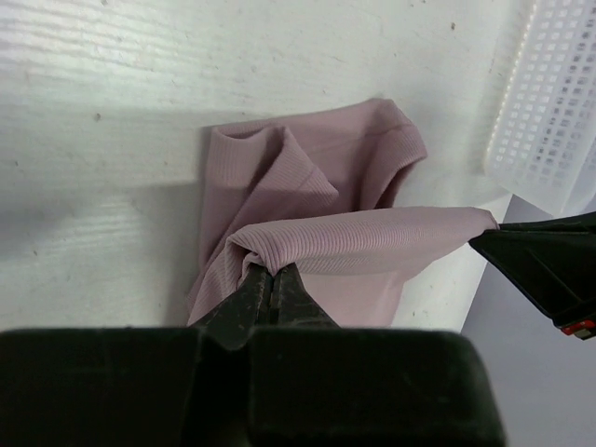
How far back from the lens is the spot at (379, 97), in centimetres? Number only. 27.2
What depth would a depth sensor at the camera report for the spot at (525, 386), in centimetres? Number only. 72.1
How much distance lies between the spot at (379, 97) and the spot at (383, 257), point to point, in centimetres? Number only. 13.8
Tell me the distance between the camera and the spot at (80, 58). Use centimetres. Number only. 13.7
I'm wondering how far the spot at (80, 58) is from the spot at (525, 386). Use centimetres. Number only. 88.8
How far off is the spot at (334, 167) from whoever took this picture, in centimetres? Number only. 25.9
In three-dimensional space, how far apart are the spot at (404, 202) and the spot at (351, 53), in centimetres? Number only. 17.1
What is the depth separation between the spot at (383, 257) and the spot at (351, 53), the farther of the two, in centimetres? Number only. 4.0
